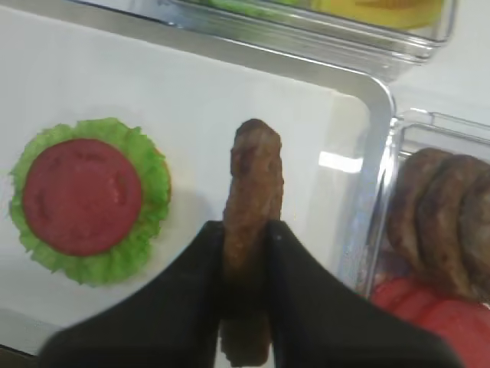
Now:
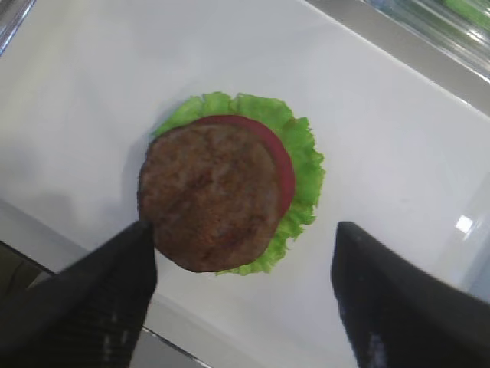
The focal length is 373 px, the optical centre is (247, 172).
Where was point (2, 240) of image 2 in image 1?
out of view
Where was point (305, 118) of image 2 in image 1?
[139, 127]
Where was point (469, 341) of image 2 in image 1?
on the gripper
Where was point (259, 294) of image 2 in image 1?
hidden
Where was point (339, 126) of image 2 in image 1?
[187, 127]
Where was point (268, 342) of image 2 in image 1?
hidden
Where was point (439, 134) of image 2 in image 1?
[277, 109]
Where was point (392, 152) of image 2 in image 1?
hidden
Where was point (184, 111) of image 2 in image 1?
[32, 149]
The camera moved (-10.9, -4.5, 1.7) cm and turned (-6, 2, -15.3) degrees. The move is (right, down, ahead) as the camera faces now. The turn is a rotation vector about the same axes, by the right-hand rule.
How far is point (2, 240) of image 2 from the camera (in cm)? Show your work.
Same point in image 1: out of view, so can't triangulate
Estimated depth ≈ 24.7 cm
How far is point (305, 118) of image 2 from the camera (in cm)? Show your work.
Same point in image 1: (139, 127)
Lens distortion: small
Corrected for the turn = (139, 127) rotated by (6, -2, 15.3) degrees = (144, 57)
Parallax in x = 144 - 305 = -161 px
Pixels from centre = 144 - 247 = -103 px
Depth = (focal length · move right - pixels from centre · move ahead) / parallax = (373 · (-10.9) - (-103) · 1.7) / (-161) = (-4065.7 - (-175.1)) / (-161) = -3890.6 / (-161) = 24.2 cm
